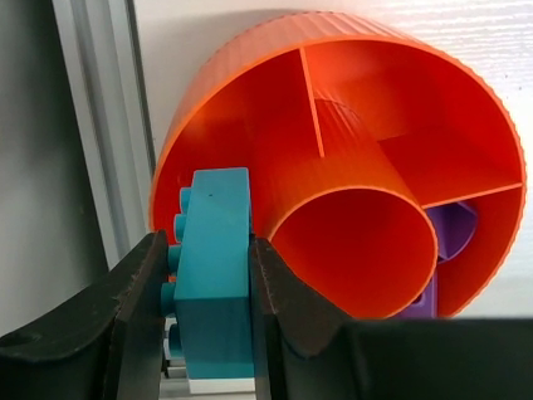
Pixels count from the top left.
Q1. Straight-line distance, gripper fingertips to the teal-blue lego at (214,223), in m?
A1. I'd put it at 0.008 m.

